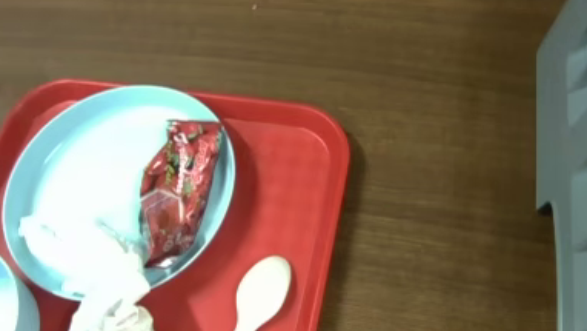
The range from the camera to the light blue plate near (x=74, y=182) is 40.6 cm.
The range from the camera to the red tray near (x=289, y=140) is 40.1 cm.
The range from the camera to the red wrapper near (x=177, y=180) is 37.6 cm.
